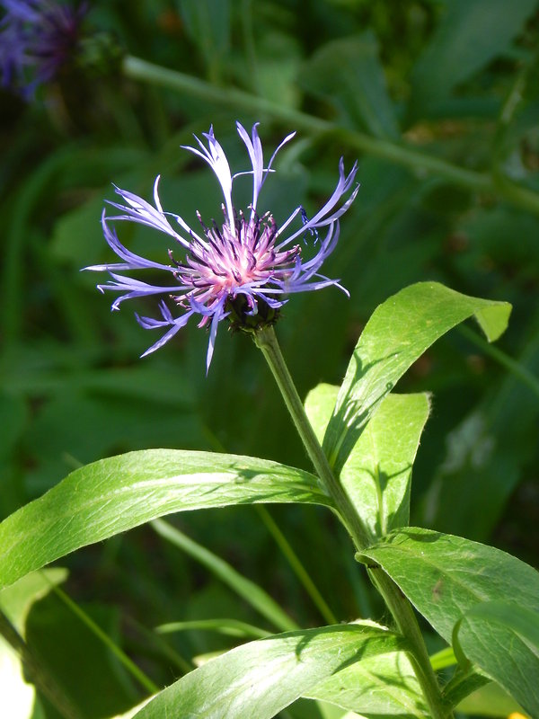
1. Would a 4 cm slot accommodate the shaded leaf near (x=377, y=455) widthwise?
Yep
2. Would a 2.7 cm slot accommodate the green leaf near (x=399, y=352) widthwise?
Yep
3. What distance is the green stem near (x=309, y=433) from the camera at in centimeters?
28.3 cm
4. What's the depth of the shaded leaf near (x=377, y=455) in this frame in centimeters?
32.1 cm
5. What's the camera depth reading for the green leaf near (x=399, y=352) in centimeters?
29.7 cm
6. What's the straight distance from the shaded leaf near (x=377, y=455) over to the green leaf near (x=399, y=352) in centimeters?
3.4 cm
